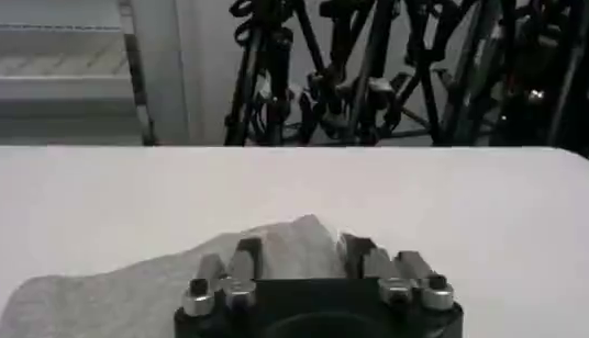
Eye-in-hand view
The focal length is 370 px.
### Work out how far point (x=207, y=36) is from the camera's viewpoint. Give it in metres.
Roughly 1.135 metres.

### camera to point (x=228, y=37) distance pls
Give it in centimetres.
I'd say 112.5 centimetres.

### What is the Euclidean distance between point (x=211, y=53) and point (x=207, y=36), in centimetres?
Approximately 5.2 centimetres.

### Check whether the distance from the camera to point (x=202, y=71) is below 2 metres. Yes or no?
Yes.

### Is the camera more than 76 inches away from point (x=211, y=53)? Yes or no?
No.

